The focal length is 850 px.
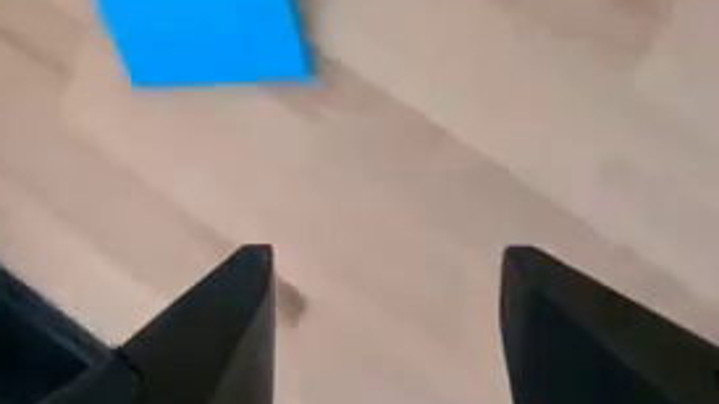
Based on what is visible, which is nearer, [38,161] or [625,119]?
[625,119]

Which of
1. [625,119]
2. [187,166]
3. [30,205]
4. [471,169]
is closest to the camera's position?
[625,119]

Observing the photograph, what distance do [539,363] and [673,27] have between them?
0.189m

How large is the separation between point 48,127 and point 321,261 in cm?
13.1

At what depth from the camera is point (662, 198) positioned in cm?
27.7

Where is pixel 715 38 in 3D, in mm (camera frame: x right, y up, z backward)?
(103, 48, -252)

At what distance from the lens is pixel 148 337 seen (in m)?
0.078

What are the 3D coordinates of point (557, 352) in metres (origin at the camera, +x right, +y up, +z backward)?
(0.020, -0.015, -0.089)

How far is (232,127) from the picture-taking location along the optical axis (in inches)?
12.66

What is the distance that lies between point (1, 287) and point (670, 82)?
1.023 feet

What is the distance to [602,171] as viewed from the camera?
0.280 metres

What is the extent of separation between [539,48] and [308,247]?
119 millimetres

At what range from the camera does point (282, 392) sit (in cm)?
36.9

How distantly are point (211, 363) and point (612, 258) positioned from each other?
239 millimetres

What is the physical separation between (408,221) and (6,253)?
0.202m

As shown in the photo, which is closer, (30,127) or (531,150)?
(531,150)

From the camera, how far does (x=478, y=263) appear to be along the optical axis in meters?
0.310

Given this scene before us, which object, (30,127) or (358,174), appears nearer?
(358,174)

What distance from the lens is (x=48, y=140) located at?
0.357m

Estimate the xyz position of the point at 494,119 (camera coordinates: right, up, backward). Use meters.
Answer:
(0.044, 0.028, -0.285)

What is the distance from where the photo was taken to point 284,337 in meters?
0.356

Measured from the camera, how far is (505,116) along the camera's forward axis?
283 mm

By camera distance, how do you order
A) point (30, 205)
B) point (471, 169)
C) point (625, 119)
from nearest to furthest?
point (625, 119), point (471, 169), point (30, 205)
